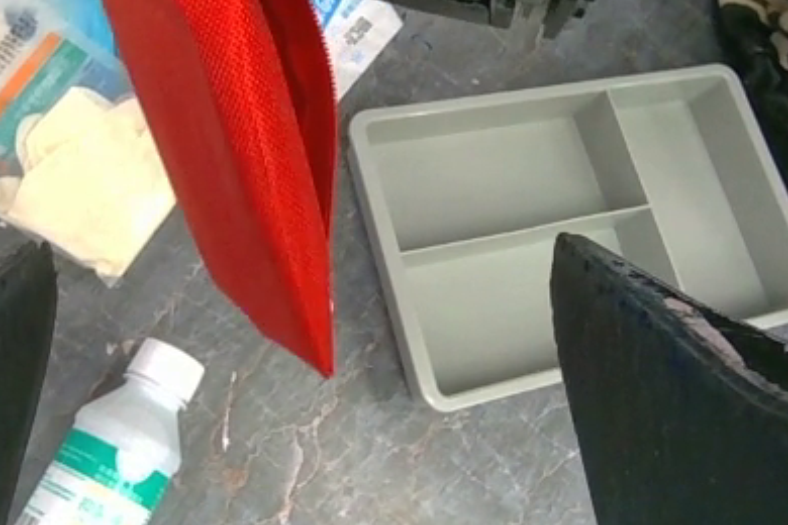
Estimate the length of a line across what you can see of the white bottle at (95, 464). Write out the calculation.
True size ≈ 4.4 cm
Endpoints: (59, 446), (161, 499)
Size in pixels = √((161 - 59)² + (499 - 446)²) = 115 px
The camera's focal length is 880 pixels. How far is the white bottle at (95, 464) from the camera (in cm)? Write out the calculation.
Depth = focal length × true size / size in pixels = 880 × 4.4 / 115 = 33.7 cm
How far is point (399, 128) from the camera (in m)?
0.436
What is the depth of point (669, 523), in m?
0.098
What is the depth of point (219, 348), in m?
0.397
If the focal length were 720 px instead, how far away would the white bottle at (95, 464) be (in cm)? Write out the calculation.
Depth = focal length × true size / size in pixels = 720 × 4.4 / 115 = 27.5 cm
